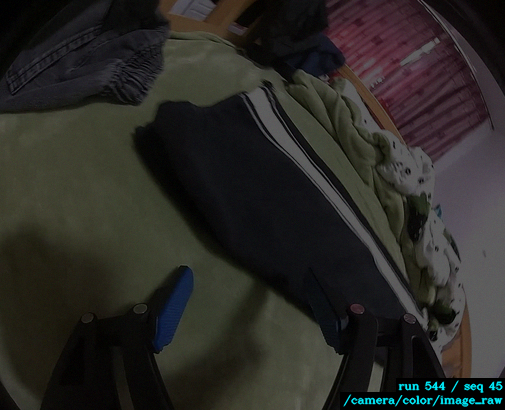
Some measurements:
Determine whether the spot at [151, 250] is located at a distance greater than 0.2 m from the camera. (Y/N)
N.

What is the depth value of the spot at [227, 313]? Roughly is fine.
Approximately 0.11 m.

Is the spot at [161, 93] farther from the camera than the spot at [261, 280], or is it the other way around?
The spot at [161, 93].

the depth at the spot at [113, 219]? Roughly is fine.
Approximately 0.09 m.

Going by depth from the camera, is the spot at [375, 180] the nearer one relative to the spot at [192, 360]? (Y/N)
N.

